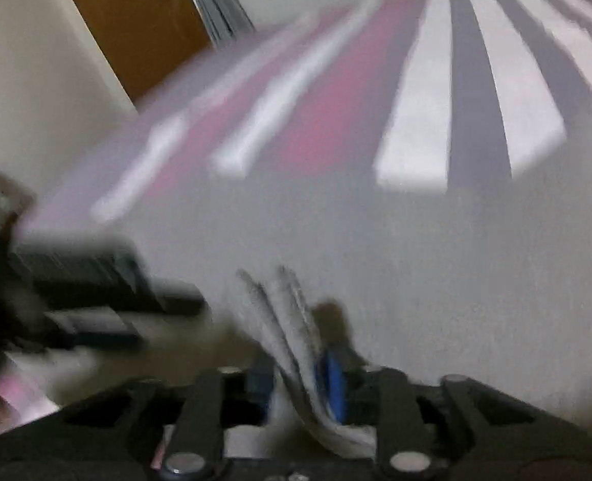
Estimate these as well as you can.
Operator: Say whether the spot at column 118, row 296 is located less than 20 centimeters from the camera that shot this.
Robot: Yes.
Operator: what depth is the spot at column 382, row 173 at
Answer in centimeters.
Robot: Roughly 26.1 centimeters from the viewpoint.
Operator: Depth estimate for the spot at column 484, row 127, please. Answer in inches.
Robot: The depth is 10.8 inches.
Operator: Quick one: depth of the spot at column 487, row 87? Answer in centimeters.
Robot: Approximately 31.8 centimeters.
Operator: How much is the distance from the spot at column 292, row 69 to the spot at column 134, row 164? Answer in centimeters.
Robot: Around 29.8 centimeters, point to point.
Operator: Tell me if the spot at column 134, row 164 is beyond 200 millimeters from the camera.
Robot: Yes.
